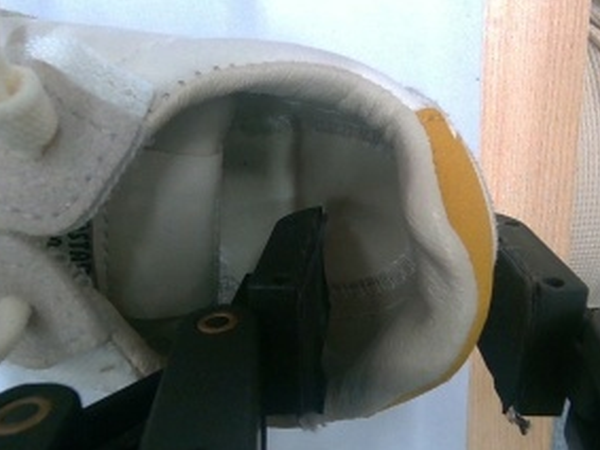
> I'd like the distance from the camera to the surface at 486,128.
~5.4 inches
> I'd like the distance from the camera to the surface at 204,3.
~4.9 inches
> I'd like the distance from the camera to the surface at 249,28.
~4.9 inches
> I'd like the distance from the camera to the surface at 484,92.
~5.3 inches
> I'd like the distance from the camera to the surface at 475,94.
~5.0 inches
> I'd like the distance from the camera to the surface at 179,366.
~2.6 inches
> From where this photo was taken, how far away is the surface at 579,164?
~7.2 inches
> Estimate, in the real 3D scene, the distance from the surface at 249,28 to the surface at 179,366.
~3.6 inches
